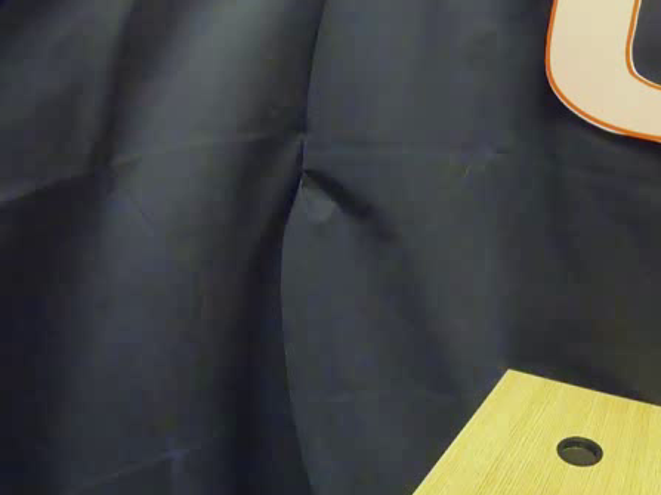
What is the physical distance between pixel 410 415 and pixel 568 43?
62.5 cm

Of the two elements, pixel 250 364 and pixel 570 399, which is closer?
pixel 570 399

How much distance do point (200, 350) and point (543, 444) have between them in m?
0.436

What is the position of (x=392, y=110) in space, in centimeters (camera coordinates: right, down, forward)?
(6.2, -19.8, 58.8)

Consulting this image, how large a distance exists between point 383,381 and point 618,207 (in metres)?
0.424

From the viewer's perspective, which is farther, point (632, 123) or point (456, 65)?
point (456, 65)

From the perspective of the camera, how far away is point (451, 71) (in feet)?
1.849

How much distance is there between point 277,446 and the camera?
67.0cm

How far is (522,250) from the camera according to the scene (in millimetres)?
566

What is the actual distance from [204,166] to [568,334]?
523 millimetres

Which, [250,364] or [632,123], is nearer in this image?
[632,123]

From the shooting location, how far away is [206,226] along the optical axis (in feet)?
1.828

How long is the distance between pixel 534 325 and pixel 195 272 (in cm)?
44.4

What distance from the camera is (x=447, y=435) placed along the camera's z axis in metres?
0.645

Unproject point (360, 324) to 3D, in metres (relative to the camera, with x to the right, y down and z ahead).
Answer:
(0.041, 0.120, 0.657)

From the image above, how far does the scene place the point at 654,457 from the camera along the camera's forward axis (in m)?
0.384

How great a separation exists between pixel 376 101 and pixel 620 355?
0.501 m

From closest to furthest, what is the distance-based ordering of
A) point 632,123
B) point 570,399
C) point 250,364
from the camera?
point 632,123 < point 570,399 < point 250,364

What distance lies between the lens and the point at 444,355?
2.060 ft

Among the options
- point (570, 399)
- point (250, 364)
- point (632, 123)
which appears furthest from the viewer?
point (250, 364)

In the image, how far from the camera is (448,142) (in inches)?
22.83

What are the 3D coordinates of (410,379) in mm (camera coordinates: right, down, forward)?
(110, 213, 650)

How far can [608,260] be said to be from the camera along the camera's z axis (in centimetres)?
50.4
